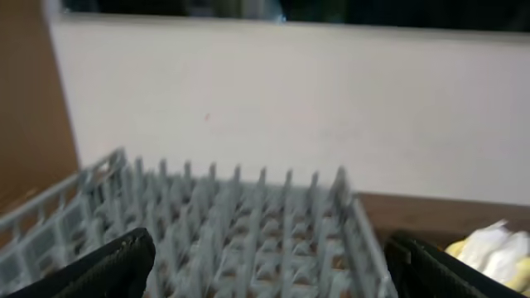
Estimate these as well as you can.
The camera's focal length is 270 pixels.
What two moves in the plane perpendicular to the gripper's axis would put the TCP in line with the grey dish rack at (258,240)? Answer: 0.014m left and 0.263m down.
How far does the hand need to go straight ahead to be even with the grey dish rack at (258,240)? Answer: 0.266m.
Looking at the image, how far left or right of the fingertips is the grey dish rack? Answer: 0.014m left.
